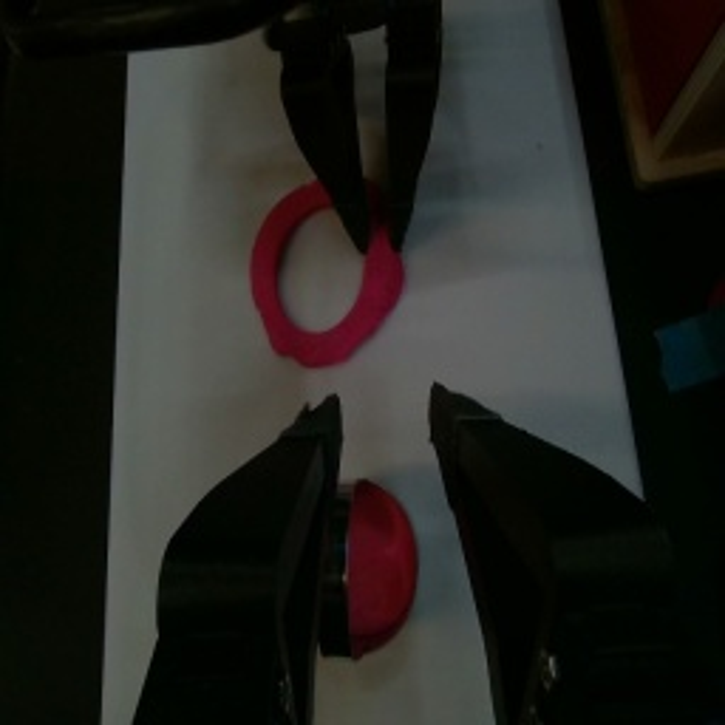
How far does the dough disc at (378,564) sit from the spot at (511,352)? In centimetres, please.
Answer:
Approx. 10.4cm.
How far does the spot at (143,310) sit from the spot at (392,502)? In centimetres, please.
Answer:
Approx. 17.0cm.
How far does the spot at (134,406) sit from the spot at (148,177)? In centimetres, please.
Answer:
Approx. 10.9cm.
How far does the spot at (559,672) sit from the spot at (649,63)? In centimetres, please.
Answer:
Approx. 24.5cm.
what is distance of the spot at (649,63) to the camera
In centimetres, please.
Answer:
Approx. 22.4cm.
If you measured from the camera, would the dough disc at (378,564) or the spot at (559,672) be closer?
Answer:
The spot at (559,672).
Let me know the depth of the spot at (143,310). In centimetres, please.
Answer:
Approx. 26.1cm.
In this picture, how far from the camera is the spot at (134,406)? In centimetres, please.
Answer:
Approx. 25.1cm.
